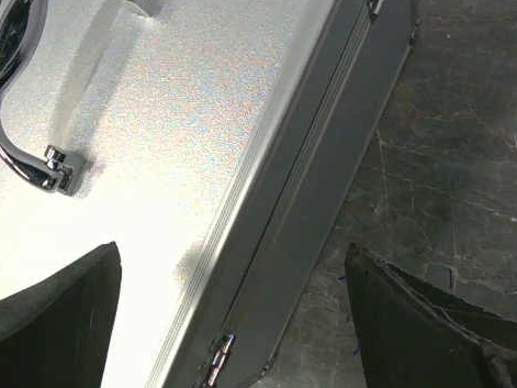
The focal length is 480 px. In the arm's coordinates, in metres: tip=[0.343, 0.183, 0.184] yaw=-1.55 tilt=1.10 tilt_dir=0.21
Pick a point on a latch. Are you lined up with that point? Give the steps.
Latch: at (221, 356)
Going straight down, the gripper lands at: (327, 269)
Gap right in the image ≈ -0.028 m
Gap up in the image ≈ -0.040 m
Image right, in the arm's axes = (cos(yaw), sin(yaw)) = (cos(-1.55), sin(-1.55)) = (0.021, -1.000)
Image up, in the arm's axes = (-sin(yaw), cos(yaw)) = (1.000, 0.021)
Move = gap right · image right + gap up · image up = -0.028 · (0.021, -1.000) + (-0.040) · (1.000, 0.021) = (-0.041, 0.027) m
Goal = tip + move = (0.343, 0.183) + (-0.041, 0.027) = (0.302, 0.210) m
Distance to move = √((-0.041)² + 0.027²) = 0.049 m
Lined up (within 0.02 m)? 0.049 ≥ 0.02, so no
